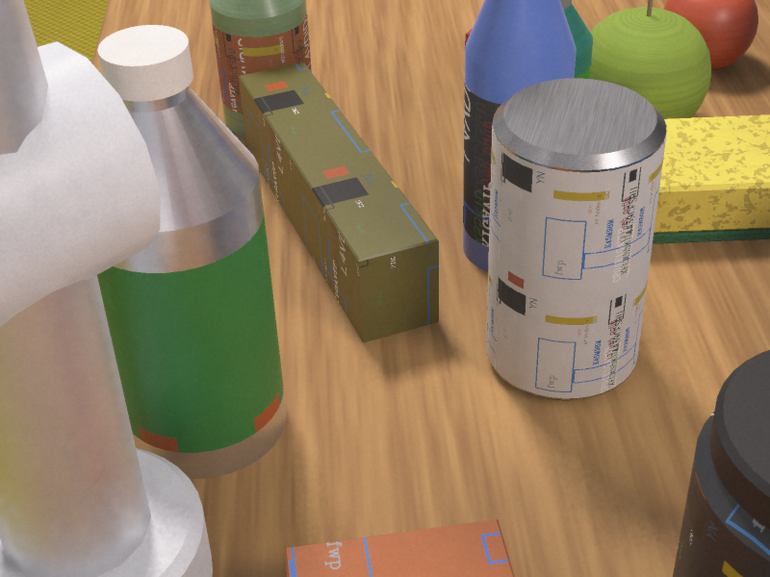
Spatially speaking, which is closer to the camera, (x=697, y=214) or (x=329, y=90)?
(x=697, y=214)

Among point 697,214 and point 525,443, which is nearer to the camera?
point 525,443

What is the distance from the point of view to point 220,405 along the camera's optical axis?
0.462 meters

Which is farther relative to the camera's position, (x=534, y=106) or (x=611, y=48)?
(x=611, y=48)

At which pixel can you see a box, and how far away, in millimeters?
(342, 203), 551 millimeters

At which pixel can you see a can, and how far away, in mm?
[571, 235], 455 mm

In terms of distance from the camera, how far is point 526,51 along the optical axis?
1.679 feet

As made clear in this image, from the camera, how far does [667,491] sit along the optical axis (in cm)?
47.0

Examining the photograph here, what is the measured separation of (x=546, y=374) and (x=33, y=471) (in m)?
0.220

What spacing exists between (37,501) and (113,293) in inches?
3.42

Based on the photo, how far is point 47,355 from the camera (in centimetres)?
34.4

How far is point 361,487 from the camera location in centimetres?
47.7

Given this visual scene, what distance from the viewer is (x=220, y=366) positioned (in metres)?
0.452

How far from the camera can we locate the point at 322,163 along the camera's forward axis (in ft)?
1.896

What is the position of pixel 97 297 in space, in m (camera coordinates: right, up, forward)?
(-0.085, -0.003, 0.358)

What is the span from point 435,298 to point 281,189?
0.399 ft

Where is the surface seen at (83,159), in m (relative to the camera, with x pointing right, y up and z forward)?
(-0.080, 0.034, 0.319)

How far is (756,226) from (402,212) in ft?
0.593

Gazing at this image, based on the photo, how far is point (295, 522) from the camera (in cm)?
46.4
